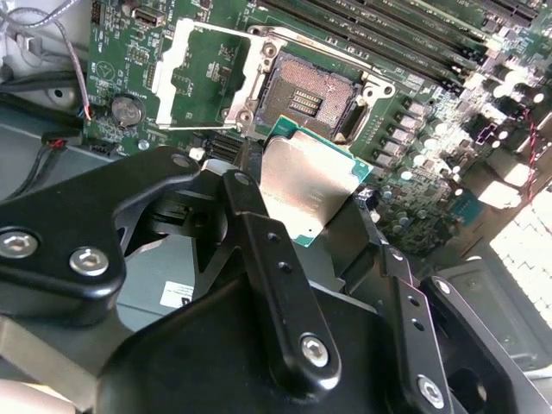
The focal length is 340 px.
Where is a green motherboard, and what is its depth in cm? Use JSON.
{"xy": [418, 85], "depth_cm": 22.4}
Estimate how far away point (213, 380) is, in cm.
5.5
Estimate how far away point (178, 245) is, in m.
0.218
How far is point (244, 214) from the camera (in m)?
0.089
